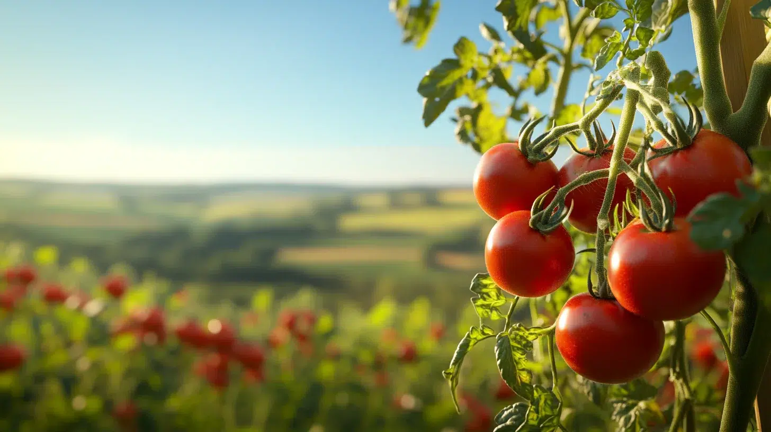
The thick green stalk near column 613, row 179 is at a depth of 41.1 cm.
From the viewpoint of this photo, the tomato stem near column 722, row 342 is 47.1 cm away.
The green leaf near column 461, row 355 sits 47.6 cm from the camera.
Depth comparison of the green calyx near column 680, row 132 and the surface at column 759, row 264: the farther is the green calyx near column 680, row 132.
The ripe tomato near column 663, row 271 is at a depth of 38.7 cm.
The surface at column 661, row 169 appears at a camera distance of 42.8 cm.
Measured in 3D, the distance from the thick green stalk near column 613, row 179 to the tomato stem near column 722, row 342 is 14.2 cm.
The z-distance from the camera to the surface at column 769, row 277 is 32.9 cm.
